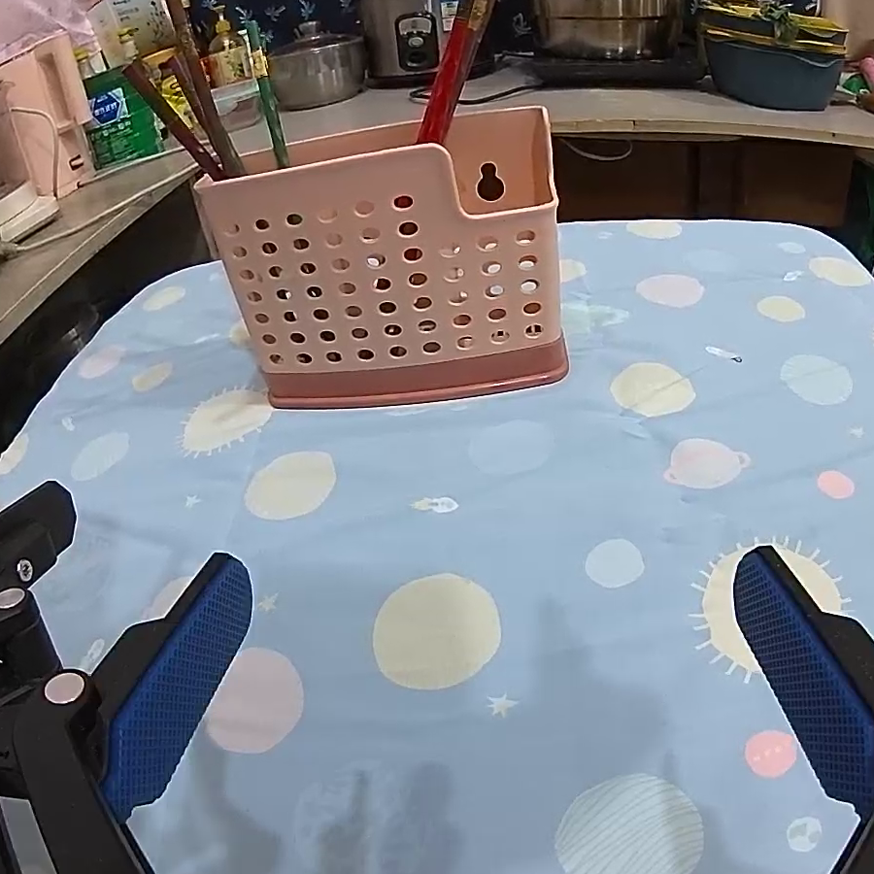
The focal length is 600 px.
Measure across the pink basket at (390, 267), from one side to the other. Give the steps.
Actual size ≈ 16.0 cm
Opposite edges: (367, 129), (407, 402)
Apparent size = √((407 − 367)² + (402 − 129)²) = 276 px
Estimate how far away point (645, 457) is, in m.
0.29
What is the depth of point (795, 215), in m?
0.85
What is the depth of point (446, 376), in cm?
34.1
